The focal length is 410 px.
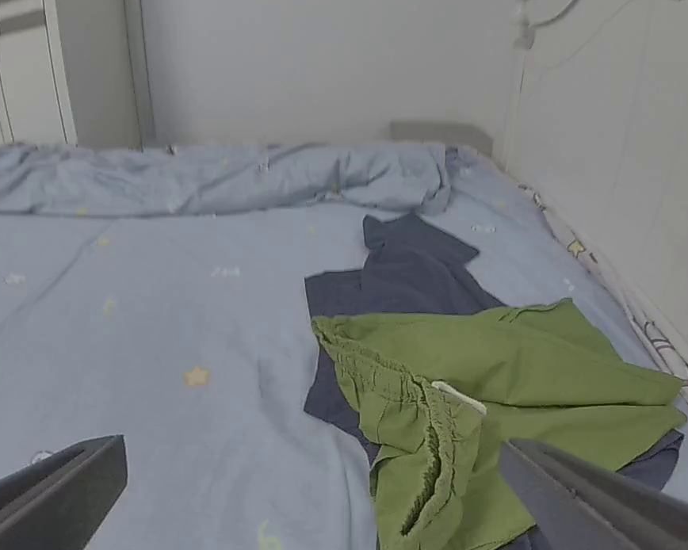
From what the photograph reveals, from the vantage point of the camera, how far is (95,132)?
55.17 inches

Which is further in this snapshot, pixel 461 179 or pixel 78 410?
pixel 461 179

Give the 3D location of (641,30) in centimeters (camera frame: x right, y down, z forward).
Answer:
(51.8, -40.1, 54.8)

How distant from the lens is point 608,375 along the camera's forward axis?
0.44 metres

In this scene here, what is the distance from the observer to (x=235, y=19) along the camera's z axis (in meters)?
1.51

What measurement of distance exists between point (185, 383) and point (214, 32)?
162.9 cm

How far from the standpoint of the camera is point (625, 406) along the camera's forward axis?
41.9 cm

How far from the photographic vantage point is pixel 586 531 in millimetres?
64

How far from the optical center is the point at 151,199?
87.3 centimetres

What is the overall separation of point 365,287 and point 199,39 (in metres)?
1.53

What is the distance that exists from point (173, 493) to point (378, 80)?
5.549 feet

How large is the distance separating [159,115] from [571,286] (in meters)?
1.82

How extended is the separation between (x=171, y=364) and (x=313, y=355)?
0.18 m

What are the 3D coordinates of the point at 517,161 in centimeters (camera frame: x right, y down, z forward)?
(51.3, -32.4, 113.6)

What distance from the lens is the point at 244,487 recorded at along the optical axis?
36.5 centimetres

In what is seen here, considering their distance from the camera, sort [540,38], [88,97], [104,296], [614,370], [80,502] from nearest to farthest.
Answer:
1. [80,502]
2. [614,370]
3. [104,296]
4. [540,38]
5. [88,97]

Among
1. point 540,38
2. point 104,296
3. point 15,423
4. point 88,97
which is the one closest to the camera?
point 15,423

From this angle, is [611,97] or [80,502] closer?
[80,502]

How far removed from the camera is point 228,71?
1.63 metres

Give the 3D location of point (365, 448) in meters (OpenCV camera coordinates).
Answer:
(0.024, 0.179, 0.410)

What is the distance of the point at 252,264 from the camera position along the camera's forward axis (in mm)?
711

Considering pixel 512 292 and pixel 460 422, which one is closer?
pixel 460 422

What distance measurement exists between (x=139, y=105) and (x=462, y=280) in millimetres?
1742
